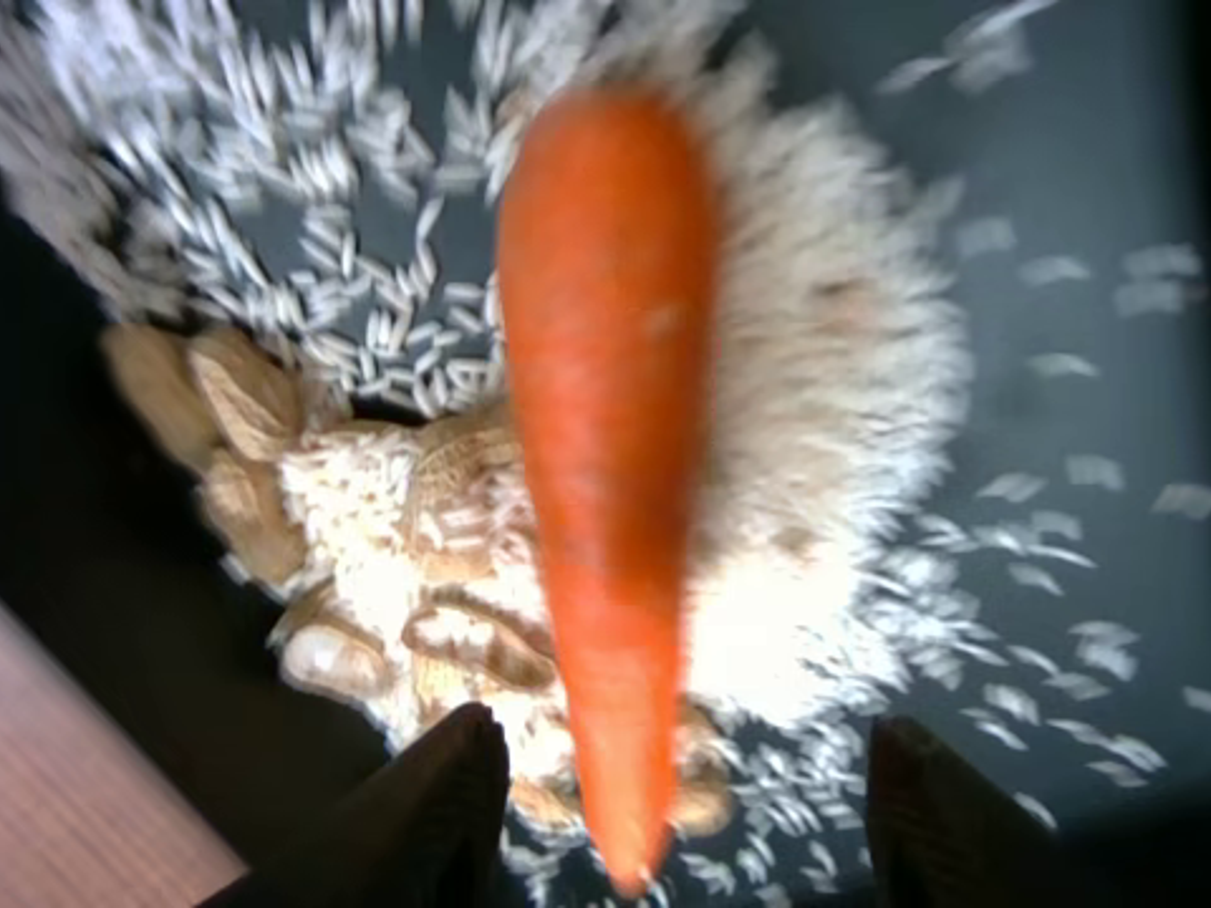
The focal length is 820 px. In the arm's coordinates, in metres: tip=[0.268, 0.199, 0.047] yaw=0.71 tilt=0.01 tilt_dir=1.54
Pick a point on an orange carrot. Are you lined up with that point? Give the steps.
Orange carrot: at (611, 223)
Spot straight below the gripper: (680, 581)
Error right in the image ≈ -0.008 m
Error up in the image ≈ 0.054 m
Image right, in the arm's axes = (cos(yaw), sin(yaw)) = (cos(0.71), sin(0.71)) = (0.758, 0.652)
Image up, in the arm's axes = (-sin(yaw), cos(yaw)) = (-0.652, 0.758)
Move = error right * image right + error up * image up = -0.008 * (0.758, 0.652) + 0.054 * (-0.652, 0.758) = (-0.041, 0.036) m
Target = tip + move = (0.268, 0.199) + (-0.041, 0.036) = (0.227, 0.235) m
Distance to move = sqrt((-0.041)^2 + 0.036^2) = 0.055 m
Lined up (within 0.02 m)? 0.055 >= 0.02, so no
